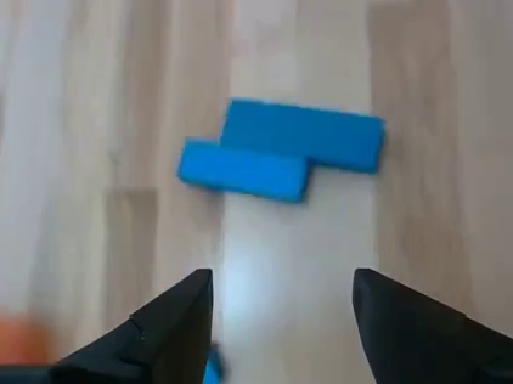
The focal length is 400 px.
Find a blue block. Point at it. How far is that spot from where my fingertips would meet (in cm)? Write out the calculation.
Where the fingertips would meet: pixel (281, 291), depth ≈ 11.0 cm
Blue block: pixel (334, 137), depth ≈ 21.8 cm
Ahead = object depth - fingertip depth = 21.8 - 11.0 = 10.8 cm
Right of the fingertips ≈ 3.9 cm
Down from the fingertips ≈ -6.6 cm
Total distance = sqrt(ahead^2 + right^2 + down^2) = sqrt(10.8^2 + 3.9^2 + (-6.6)^2) = 13.2 cm
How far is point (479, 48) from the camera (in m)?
0.224
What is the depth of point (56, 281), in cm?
25.4
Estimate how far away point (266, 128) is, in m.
0.227
